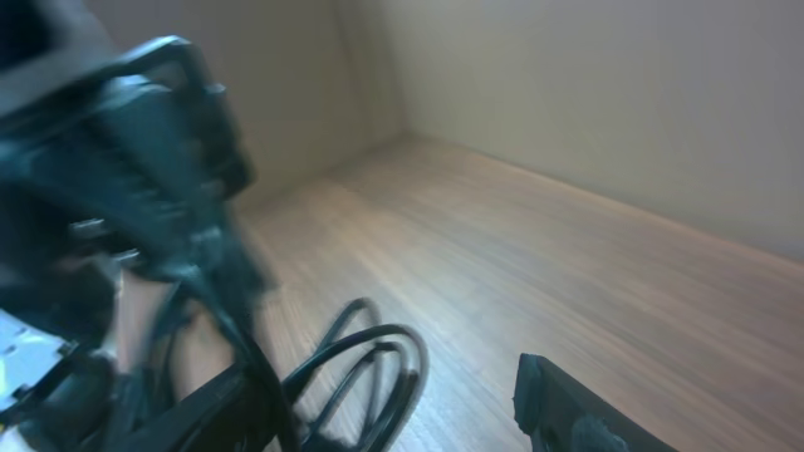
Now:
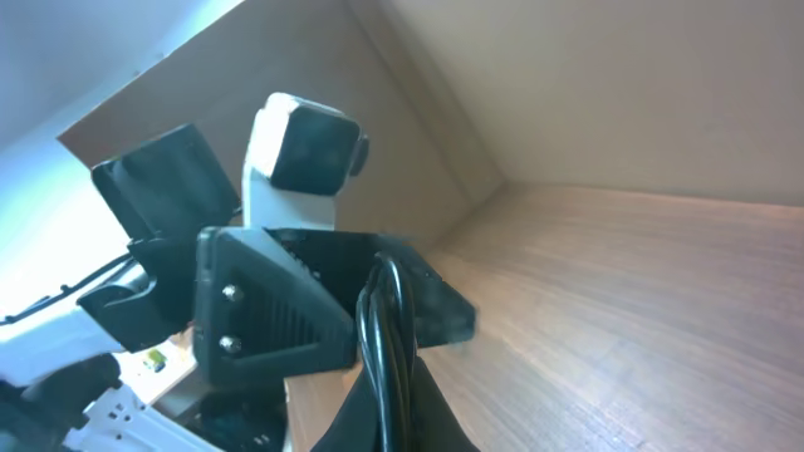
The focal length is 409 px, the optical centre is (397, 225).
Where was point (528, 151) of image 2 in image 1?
[438, 105]
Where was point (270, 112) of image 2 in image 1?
moved
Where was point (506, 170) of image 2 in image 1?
[412, 119]
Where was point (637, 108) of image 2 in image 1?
[547, 89]
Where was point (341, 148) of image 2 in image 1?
moved
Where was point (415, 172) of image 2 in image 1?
[322, 92]
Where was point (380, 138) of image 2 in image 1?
[294, 42]
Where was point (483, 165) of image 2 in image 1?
[391, 107]
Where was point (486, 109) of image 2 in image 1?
[411, 50]
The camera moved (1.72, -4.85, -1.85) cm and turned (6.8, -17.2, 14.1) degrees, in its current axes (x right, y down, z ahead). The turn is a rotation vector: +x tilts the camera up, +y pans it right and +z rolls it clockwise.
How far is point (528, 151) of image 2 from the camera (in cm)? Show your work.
In image 1: (438, 105)
Lens distortion: small
Corrected for the turn = (438, 105) rotated by (-6.8, 17.2, -14.1) degrees = (539, 128)
Parallax in y = 128 - 151 = -23 px
Pixels from centre = 128 - 225 = -97 px
Depth = (focal length * move down - pixels from centre * move ahead) / parallax = (409 * (-4.85) - (-97) * (-1.85)) / (-23) = (-1983.65 - 179.45) / (-23) = -2163.1 / (-23) = 94.0 cm
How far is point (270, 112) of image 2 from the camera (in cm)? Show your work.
In image 1: it moved, so can't triangulate
Depth by eye: about 20.4 cm
